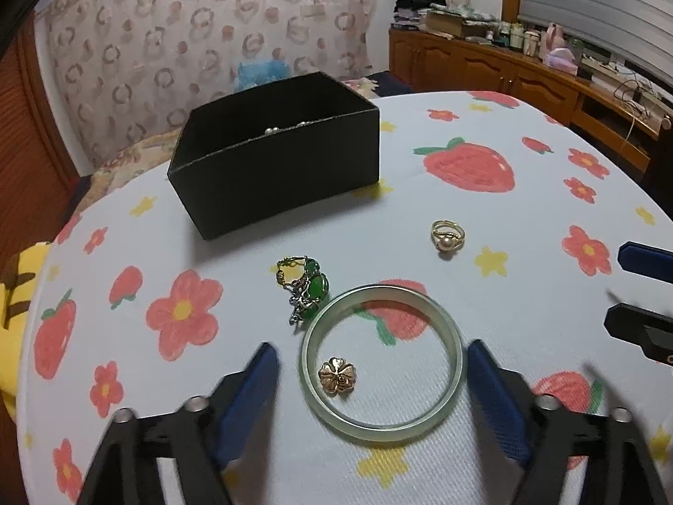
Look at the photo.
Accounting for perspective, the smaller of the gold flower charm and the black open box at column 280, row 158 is the gold flower charm.
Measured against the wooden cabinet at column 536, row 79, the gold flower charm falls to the left in the image.
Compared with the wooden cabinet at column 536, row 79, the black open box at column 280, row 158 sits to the left in the photo.
